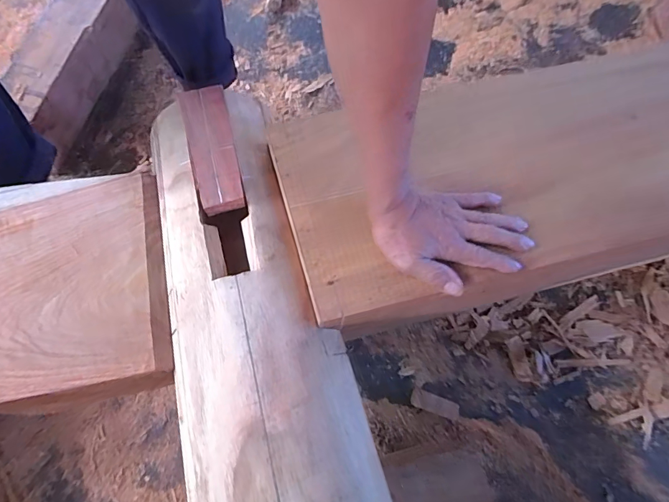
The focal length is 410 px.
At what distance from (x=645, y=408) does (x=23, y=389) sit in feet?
3.049

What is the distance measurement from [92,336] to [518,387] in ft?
2.232

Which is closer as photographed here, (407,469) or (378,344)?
(407,469)

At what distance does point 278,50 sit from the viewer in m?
1.005

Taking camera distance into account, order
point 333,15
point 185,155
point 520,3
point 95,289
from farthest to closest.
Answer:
point 520,3, point 185,155, point 95,289, point 333,15

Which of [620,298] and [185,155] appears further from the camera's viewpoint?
[620,298]

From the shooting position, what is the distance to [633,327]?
2.628ft

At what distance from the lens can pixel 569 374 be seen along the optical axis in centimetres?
75.7

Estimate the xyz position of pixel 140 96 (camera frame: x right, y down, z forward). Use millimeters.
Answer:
(-461, -367, 944)

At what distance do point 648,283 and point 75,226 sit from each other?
0.985 m

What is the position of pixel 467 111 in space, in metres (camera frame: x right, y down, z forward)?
(0.171, -0.181, 0.544)

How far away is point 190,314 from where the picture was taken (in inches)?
17.05

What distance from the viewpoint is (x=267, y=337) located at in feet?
1.346

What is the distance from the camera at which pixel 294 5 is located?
3.484ft

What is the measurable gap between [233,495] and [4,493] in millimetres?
544

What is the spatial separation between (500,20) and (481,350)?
0.836 meters

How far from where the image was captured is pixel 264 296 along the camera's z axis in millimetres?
428

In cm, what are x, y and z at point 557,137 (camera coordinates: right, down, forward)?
(27.5, -14.1, 52.7)

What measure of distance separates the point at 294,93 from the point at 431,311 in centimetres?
64.8

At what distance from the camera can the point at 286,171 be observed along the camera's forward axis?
48.6cm

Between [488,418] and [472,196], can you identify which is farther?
[488,418]

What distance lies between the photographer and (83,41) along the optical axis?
0.848 metres

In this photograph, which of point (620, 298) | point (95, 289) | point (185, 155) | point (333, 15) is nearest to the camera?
point (333, 15)
